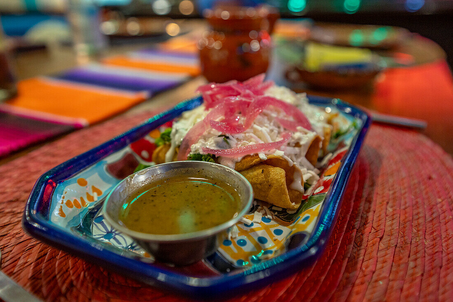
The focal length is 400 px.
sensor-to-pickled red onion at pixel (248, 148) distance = 0.243 m
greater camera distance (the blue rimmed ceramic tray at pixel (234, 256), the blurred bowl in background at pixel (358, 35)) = the blurred bowl in background
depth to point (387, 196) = 0.254 m
